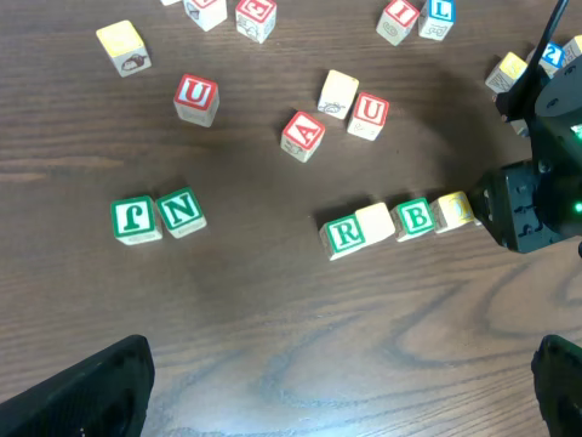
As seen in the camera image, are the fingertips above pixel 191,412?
yes
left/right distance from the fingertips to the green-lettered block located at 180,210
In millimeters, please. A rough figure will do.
left by 128
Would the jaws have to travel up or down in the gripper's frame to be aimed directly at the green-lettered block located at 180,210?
down
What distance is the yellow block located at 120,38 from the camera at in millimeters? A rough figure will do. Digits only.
342
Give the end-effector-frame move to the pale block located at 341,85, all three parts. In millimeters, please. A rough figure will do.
right by 1, up by 21, forward by 323
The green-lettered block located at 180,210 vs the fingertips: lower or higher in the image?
higher
